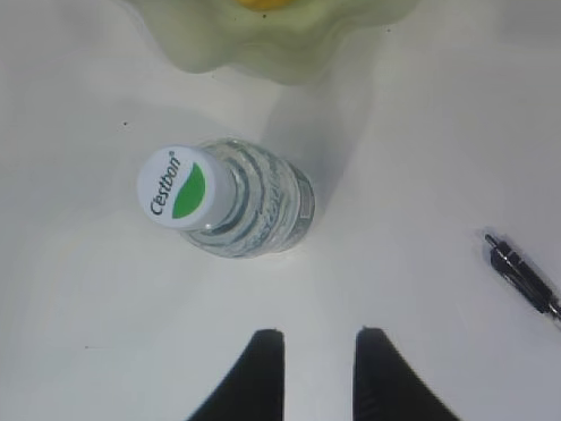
In the pointing direction, the distance still to close between the jaws and the pen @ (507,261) is twenty-two centimetres.
Along the tool axis, the bottle sits beyond the tool tip by eleven centimetres.
The side of the gripper that the bottle is on is the left.
The left-right offset of the pen with respect to the end effector is twelve centimetres to the right.
